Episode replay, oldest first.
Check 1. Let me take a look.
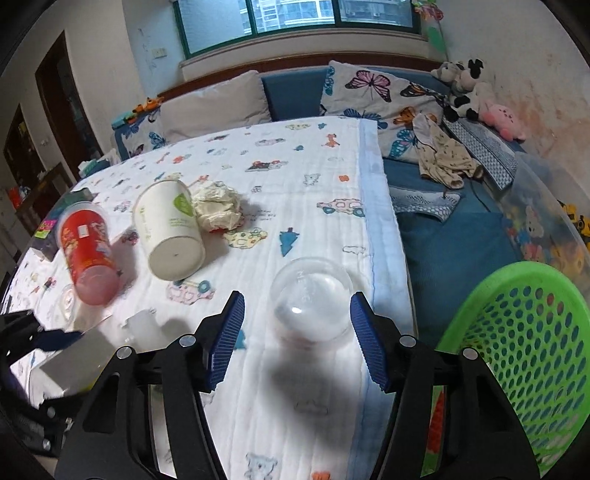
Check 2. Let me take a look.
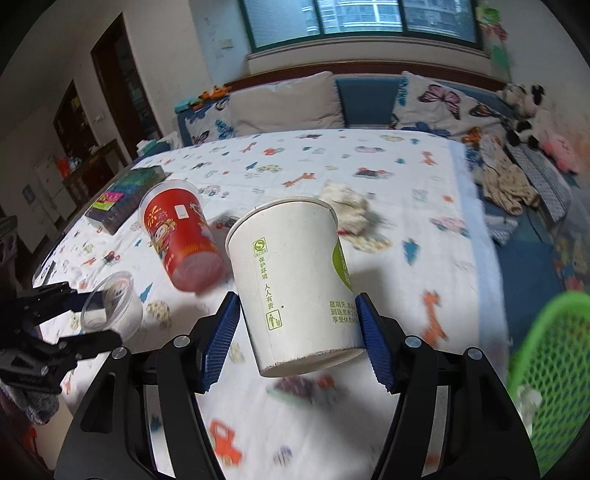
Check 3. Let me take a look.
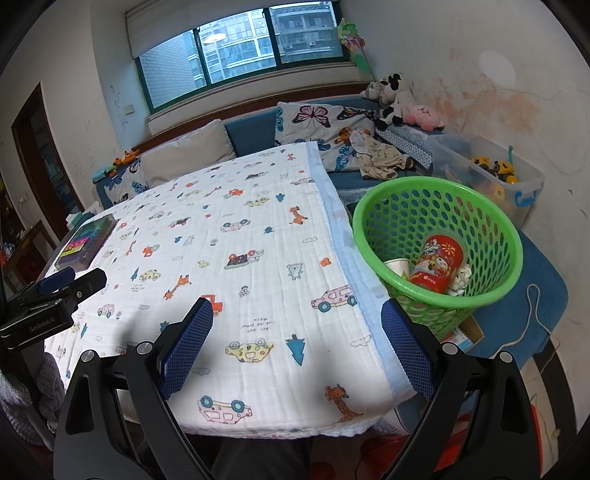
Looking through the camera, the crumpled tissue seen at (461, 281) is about 333 mm away.
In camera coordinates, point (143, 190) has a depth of 1245 mm.
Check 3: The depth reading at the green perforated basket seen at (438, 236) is 321 mm.
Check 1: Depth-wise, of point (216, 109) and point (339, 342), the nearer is point (339, 342).
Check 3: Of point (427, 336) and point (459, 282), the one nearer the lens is point (427, 336).
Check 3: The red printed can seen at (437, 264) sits 287 mm from the camera.
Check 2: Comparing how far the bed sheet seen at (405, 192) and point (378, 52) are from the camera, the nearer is the bed sheet seen at (405, 192).
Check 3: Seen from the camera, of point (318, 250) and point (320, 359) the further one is point (318, 250).
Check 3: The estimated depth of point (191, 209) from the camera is 470 mm.
